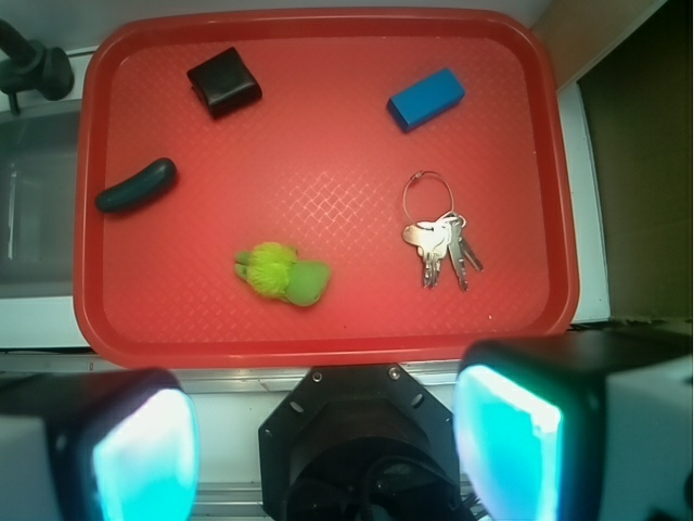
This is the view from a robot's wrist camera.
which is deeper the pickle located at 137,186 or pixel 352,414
The pickle located at 137,186
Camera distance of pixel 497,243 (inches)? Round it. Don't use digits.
Twelve inches
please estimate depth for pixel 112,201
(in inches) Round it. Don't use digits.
Eleven inches
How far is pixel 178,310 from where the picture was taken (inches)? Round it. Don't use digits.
Eleven inches
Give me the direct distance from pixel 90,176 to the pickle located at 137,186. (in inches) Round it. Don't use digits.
Two inches
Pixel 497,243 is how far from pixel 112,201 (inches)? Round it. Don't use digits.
Twelve inches
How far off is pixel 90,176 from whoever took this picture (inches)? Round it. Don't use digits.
Eleven inches
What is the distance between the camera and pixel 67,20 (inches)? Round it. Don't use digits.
Eleven inches
